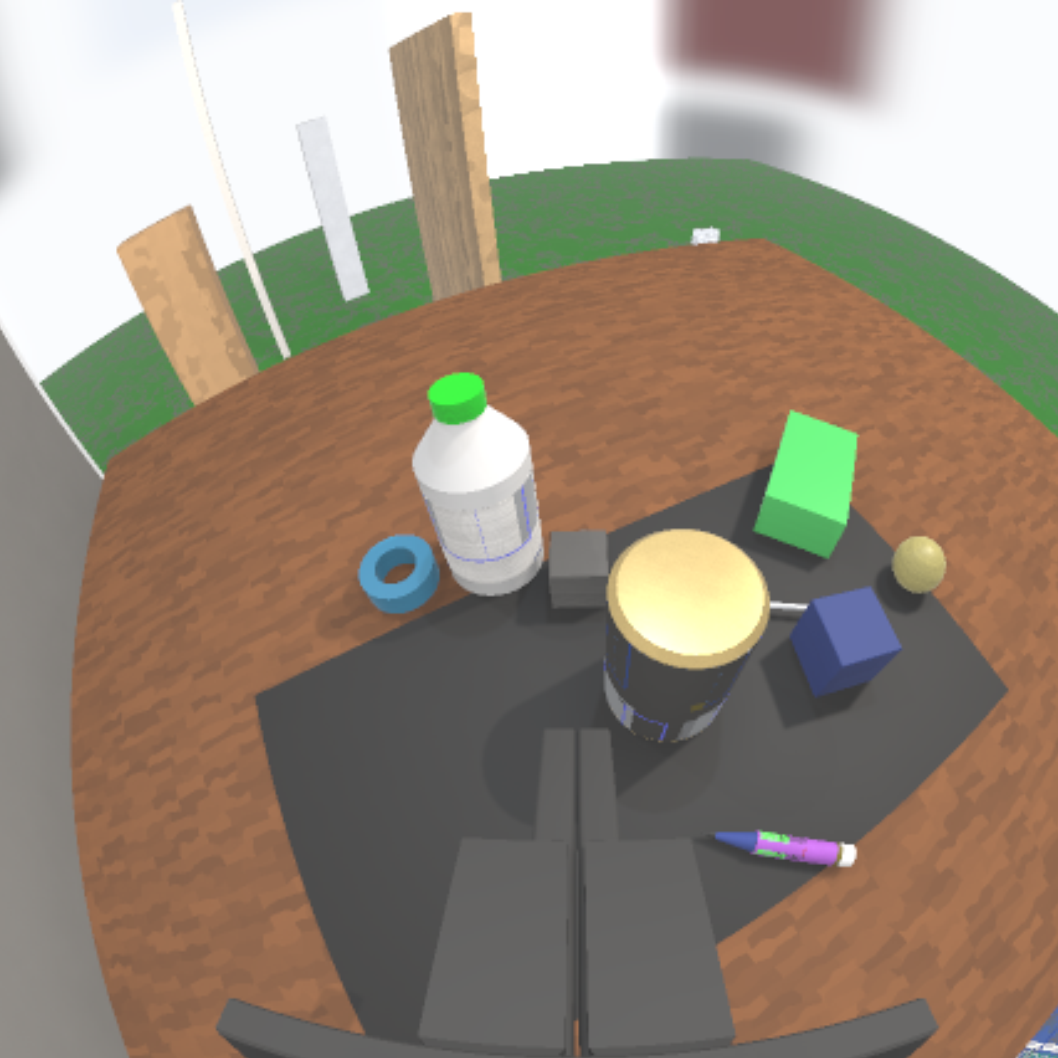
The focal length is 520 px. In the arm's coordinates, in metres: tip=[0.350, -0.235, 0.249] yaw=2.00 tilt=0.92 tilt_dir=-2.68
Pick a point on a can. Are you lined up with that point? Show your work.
Can: at (679, 629)
Spot straight below the gripper: (588, 839)
Error right in the picture ≈ 0.040 m
Error up in the picture ≈ 0.072 m
Picture right, in the arm's axes = (cos(yaw), sin(yaw)) = (cos(2.00), sin(2.00)) = (-0.416, 0.909)
Picture up, in the arm's axes = (-sin(yaw), cos(yaw)) = (-0.909, -0.416)
Move = error right · picture right + error up · picture up = 0.040 · (-0.416, 0.909) + 0.072 · (-0.909, -0.416) = (-0.082, 0.006) m
Goal = tip + move = (0.350, -0.235) + (-0.082, 0.006) = (0.268, -0.229) m
Distance to move = √((-0.082)² + 0.006²) = 0.082 m
Lined up (within 0.02 m)? 0.082 ≥ 0.02, so no
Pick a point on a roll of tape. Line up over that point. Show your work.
Roll of tape: at (391, 560)
Spot straight below the gripper: (588, 839)
Error right in the picture ≈ -0.145 m
Error up in the picture ≈ 0.191 m
Picture right, in the arm's axes = (cos(yaw), sin(yaw)) = (cos(2.00), sin(2.00)) = (-0.416, 0.909)
Picture up, in the arm's axes = (-sin(yaw), cos(yaw)) = (-0.909, -0.416)
Move = error right · picture right + error up · picture up = -0.145 · (-0.416, 0.909) + 0.191 · (-0.909, -0.416) = (-0.113, -0.211) m
Goal = tip + move = (0.350, -0.235) + (-0.113, -0.211) = (0.237, -0.446) m
Distance to move = √((-0.113)² + (-0.211)²) = 0.239 m
Lined up to begin with (within 0.02 m)? 0.239 ≥ 0.02, so no
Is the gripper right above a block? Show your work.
Block: at (577, 569)
Spot straight below the gripper: (588, 839)
Error right in the picture ≈ -0.005 m
Error up in the picture ≈ 0.156 m
Picture right, in the arm's axes = (cos(yaw), sin(yaw)) = (cos(2.00), sin(2.00)) = (-0.416, 0.909)
Picture up, in the arm's axes = (-sin(yaw), cos(yaw)) = (-0.909, -0.416)
Move = error right · picture right + error up · picture up = -0.005 · (-0.416, 0.909) + 0.156 · (-0.909, -0.416) = (-0.140, -0.069) m
Goal = tip + move = (0.350, -0.235) + (-0.140, -0.069) = (0.210, -0.304) m
Distance to move = √((-0.140)² + (-0.069)²) = 0.156 m
Lined up (within 0.02 m)? 0.156 ≥ 0.02, so no
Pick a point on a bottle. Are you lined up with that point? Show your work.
Bottle: at (480, 488)
Spot straight below the gripper: (588, 839)
Error right in the picture ≈ -0.056 m
Error up in the picture ≈ 0.164 m
Picture right, in the arm's axes = (cos(yaw), sin(yaw)) = (cos(2.00), sin(2.00)) = (-0.416, 0.909)
Picture up, in the arm's axes = (-sin(yaw), cos(yaw)) = (-0.909, -0.416)
Move = error right · picture right + error up · picture up = -0.056 · (-0.416, 0.909) + 0.164 · (-0.909, -0.416) = (-0.126, -0.119) m
Goal = tip + move = (0.350, -0.235) + (-0.126, -0.119) = (0.224, -0.354) m
Distance to move = √((-0.126)² + (-0.119)²) = 0.173 m
Lined up (within 0.02 m)? 0.173 ≥ 0.02, so no
